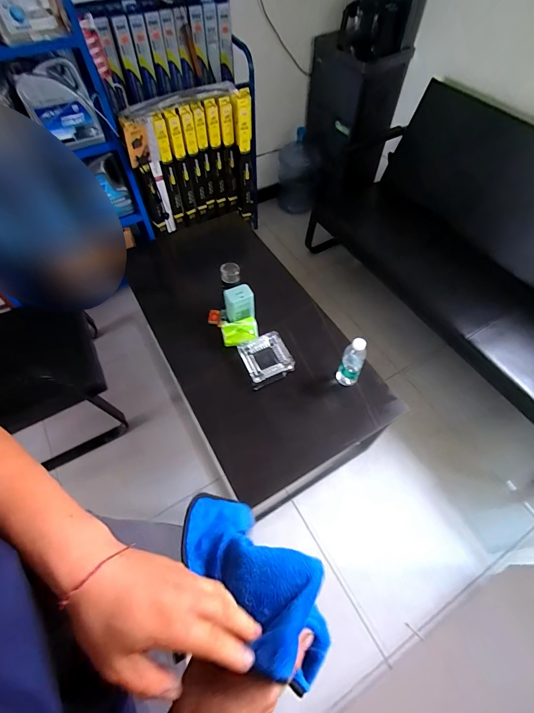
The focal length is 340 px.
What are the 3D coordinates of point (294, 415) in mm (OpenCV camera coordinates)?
(90, 190, 1086)

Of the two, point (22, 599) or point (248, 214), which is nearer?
point (22, 599)

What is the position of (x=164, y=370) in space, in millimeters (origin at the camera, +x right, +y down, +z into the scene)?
(-490, 66, 1605)

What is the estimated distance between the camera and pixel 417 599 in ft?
3.830

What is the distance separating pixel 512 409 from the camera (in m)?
1.486

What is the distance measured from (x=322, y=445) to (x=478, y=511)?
977 millimetres

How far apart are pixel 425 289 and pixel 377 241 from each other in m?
0.429

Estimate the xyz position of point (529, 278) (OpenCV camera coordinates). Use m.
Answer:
(1.243, -0.368, 1.591)

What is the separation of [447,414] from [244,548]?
1.541 m

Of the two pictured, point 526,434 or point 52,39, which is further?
point 526,434

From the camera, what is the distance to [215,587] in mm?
324

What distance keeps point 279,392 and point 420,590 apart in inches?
34.04

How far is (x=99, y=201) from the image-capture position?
167.6cm

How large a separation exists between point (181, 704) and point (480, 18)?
93.63 inches

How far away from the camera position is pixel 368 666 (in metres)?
1.079

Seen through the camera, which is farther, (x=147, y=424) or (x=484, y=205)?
(x=484, y=205)

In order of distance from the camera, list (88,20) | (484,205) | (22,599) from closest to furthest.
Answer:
(22,599) → (88,20) → (484,205)

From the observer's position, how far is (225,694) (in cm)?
30.4

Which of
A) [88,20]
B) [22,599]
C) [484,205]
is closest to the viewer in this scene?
[22,599]

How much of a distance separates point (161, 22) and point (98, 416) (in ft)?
5.752

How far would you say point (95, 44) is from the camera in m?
1.432

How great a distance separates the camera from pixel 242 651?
0.958ft

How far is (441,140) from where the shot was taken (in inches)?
69.19
